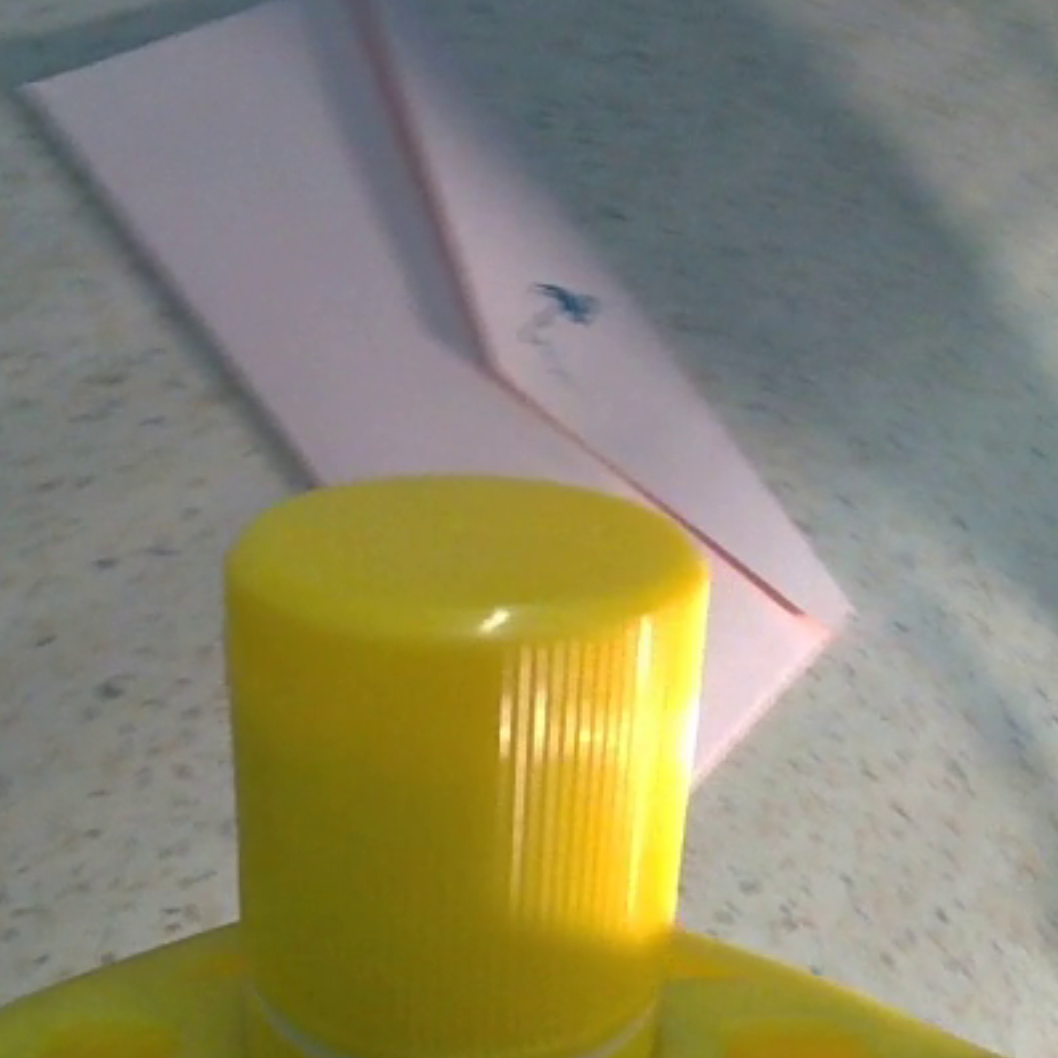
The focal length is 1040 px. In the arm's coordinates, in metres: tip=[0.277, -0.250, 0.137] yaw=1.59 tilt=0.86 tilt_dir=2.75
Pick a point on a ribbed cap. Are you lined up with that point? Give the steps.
Ribbed cap: at (458, 750)
Where the gripper would land if lowered straight down: (182, 934)
Offset right in the image ≈ -0.022 m (measured in the arm's xy plane; from this camera angle, the point appears right of the landing spot)
Offset up in the image ≈ 0.012 m
Image right, in the arm's axes = (cos(yaw), sin(yaw)) = (cos(1.59), sin(1.59)) = (-0.019, 1.000)
Image up, in the arm's axes = (-sin(yaw), cos(yaw)) = (-1.000, -0.019)
Move = offset right * image right + offset up * image up = -0.022 * (-0.019, 1.000) + 0.012 * (-1.000, -0.019) = (-0.012, -0.022) m
Target = tip + move = (0.277, -0.250) + (-0.012, -0.022) = (0.265, -0.272) m
Length of the move = sqrt((-0.012)^2 + (-0.022)^2) = 0.025 m
Lined up (within 0.02 m)? 0.025 >= 0.02, so no
